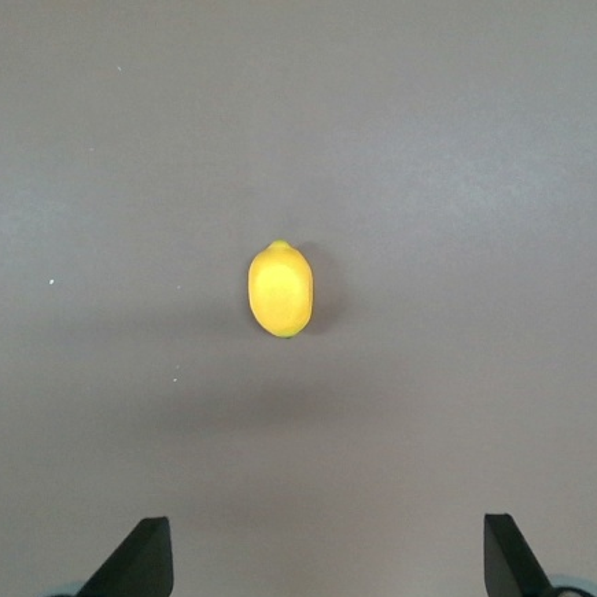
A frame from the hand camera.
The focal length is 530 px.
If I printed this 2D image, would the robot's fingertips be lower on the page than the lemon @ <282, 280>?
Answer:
yes
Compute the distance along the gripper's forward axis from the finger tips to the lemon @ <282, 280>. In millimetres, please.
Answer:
~325 millimetres
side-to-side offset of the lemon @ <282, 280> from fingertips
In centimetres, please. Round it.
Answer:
6 centimetres to the left
